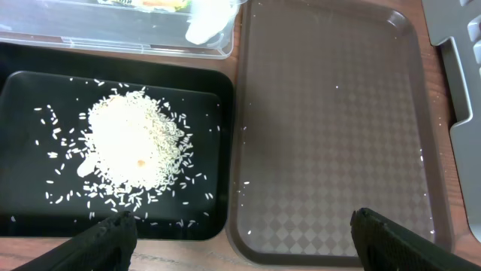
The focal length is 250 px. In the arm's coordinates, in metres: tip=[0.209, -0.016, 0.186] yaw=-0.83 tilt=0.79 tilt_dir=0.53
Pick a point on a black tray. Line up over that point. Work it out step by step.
Black tray: at (37, 70)
Going straight down, the gripper lands at: (205, 217)
Error right in the image ≈ -0.205 m
Error up in the image ≈ 0.164 m
Image right, in the arm's axes = (cos(yaw), sin(yaw)) = (cos(-0.83), sin(-0.83)) = (0.675, -0.738)
Image up, in the arm's axes = (-sin(yaw), cos(yaw)) = (0.738, 0.675)
Move = error right × image right + error up × image up = -0.205 × (0.675, -0.738) + 0.164 × (0.738, 0.675) = (-0.017, 0.262) m
Target = tip + move = (0.209, -0.016) + (-0.017, 0.262) = (0.192, 0.246) m
Length of the move = √((-0.017)² + 0.262²) = 0.263 m
Lined up to begin with (within 0.02 m)? 0.263 ≥ 0.02, so no
